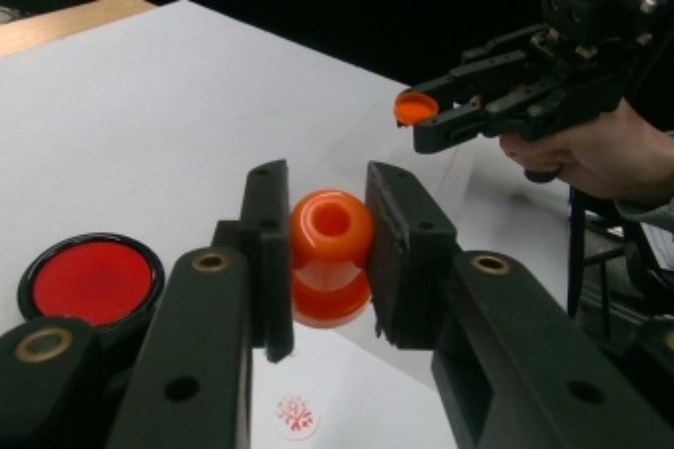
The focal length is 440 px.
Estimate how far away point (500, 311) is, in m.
0.06
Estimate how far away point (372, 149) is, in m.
0.38
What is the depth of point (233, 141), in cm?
35.3
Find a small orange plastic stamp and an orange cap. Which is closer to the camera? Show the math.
Small orange plastic stamp: pixel (329, 215), depth ≈ 10.0 cm
Orange cap: pixel (416, 105), depth ≈ 27.5 cm
Comparison: 10.0 < 27.5
Closer: small orange plastic stamp
